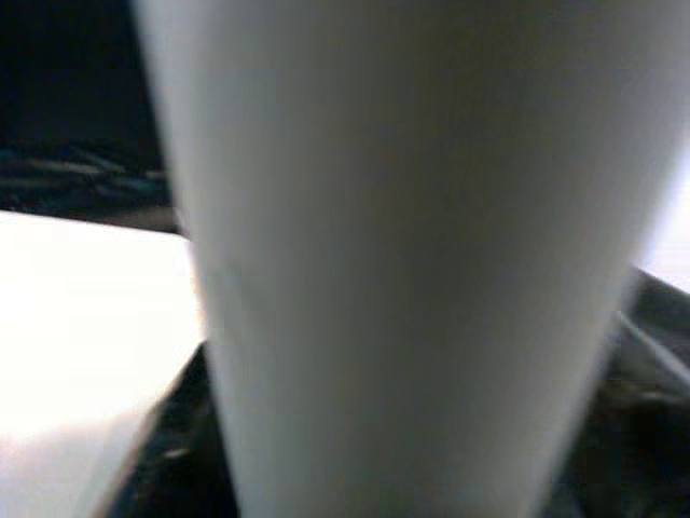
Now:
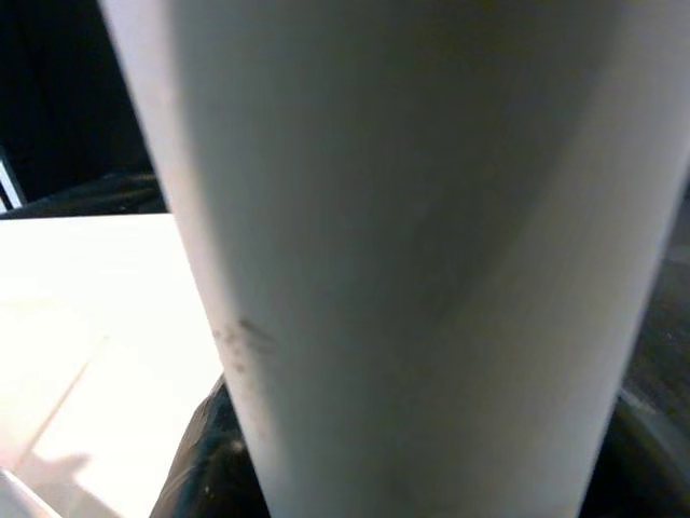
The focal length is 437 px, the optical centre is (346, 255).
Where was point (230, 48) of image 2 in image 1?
out of view
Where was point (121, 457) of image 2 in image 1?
out of view
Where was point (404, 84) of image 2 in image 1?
out of view
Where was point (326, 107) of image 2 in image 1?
out of view
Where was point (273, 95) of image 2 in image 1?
out of view
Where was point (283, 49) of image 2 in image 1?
out of view
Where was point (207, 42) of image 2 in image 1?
out of view
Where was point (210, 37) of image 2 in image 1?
out of view
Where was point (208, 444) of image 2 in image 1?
on the gripper
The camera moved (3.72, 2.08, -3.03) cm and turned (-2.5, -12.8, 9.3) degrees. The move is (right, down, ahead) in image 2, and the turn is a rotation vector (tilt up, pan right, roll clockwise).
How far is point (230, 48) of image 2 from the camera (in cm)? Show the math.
In image 1: out of view, so can't triangulate
Depth: about 3.9 cm
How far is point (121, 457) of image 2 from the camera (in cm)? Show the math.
In image 1: out of view, so can't triangulate
Depth: about 21.5 cm
